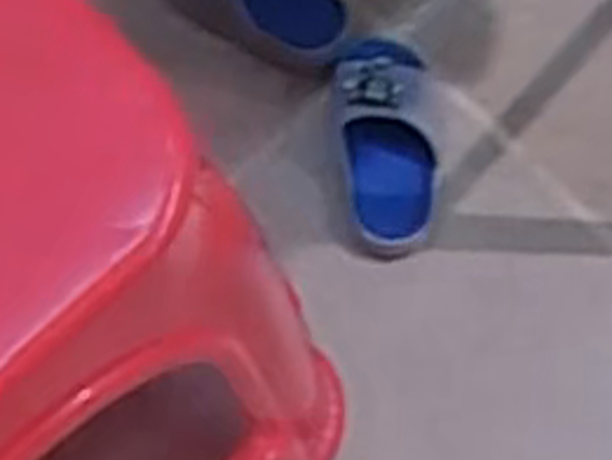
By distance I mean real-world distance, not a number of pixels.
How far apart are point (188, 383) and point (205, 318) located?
324mm

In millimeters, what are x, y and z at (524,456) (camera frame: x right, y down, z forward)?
(162, 167, 1055)

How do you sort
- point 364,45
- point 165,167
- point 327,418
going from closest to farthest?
point 165,167 < point 327,418 < point 364,45

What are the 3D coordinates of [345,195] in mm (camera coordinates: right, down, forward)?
(29, -25, 1069)

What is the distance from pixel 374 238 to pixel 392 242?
17 millimetres

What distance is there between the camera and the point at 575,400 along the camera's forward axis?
1062 millimetres

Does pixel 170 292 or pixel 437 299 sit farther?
pixel 437 299

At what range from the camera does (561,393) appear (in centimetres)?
106.3

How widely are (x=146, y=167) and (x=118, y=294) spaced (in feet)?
0.18

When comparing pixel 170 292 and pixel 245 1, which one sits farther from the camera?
pixel 245 1

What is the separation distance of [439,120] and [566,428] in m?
0.25

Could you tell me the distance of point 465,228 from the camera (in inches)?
42.71

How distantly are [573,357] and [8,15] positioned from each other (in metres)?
0.59

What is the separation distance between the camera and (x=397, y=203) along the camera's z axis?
3.561 ft

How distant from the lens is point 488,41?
1.11 m

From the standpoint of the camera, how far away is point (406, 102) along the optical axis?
1.06m

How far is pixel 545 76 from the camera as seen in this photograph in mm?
1095

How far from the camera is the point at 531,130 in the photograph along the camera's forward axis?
109.6 cm

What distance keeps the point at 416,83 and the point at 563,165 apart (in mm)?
131

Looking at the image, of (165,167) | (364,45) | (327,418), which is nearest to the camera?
(165,167)

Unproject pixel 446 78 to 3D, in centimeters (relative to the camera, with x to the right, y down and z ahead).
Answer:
(10.8, -11.6, 111.5)

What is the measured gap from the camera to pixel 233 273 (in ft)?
2.41
